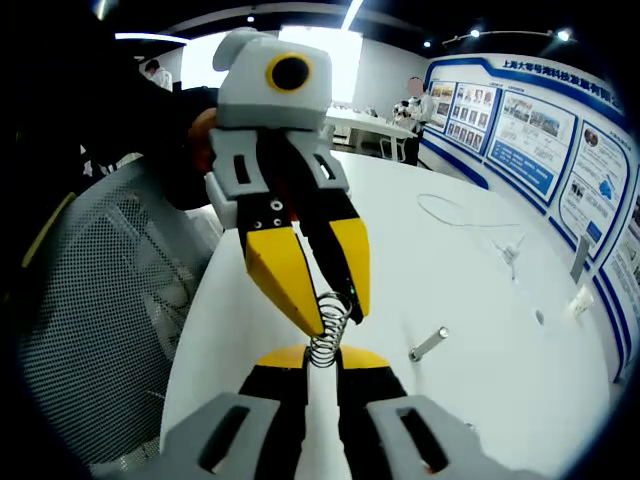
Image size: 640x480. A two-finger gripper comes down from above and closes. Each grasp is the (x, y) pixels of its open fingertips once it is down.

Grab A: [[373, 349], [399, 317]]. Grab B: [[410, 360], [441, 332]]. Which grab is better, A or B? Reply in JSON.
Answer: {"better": "B", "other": "misses"}

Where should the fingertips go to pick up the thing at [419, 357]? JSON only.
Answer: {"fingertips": [[409, 331], [444, 359]]}

